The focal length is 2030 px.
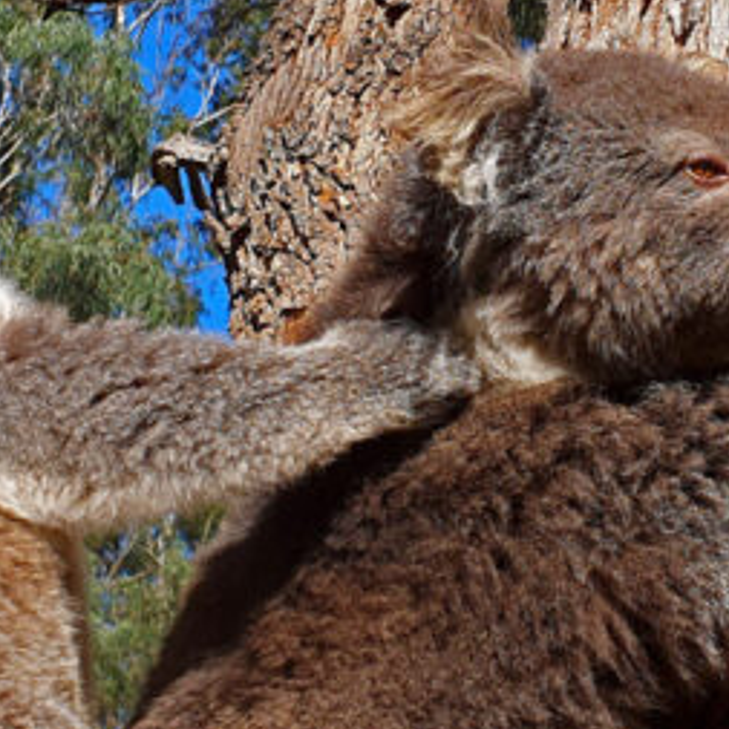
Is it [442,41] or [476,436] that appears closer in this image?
[476,436]

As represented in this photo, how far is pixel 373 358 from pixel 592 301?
33cm

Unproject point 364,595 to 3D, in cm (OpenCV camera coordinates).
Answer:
(0, 31, 278)

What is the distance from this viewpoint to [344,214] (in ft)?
15.1

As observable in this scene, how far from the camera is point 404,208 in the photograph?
3181 mm

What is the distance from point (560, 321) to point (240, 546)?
1.94 feet

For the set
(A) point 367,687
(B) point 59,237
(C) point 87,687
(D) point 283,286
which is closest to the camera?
(A) point 367,687

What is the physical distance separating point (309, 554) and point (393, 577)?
0.18 meters

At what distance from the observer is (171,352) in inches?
122

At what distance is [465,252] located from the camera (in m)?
3.08

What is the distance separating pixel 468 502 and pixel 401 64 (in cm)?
228

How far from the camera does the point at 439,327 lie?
10.1 ft

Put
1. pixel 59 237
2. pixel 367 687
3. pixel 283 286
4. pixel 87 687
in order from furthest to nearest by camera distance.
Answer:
pixel 59 237
pixel 283 286
pixel 87 687
pixel 367 687

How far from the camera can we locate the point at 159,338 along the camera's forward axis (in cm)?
314

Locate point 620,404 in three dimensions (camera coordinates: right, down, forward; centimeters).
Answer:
(36, 6, 282)

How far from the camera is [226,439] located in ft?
9.82

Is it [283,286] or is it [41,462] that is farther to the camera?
[283,286]

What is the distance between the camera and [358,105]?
4794 mm

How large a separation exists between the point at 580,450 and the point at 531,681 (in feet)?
1.05

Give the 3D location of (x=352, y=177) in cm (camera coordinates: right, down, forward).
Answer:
(-3, -43, 464)

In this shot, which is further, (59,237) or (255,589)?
(59,237)

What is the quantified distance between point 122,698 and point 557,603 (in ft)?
43.4

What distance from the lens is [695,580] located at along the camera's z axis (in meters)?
2.63
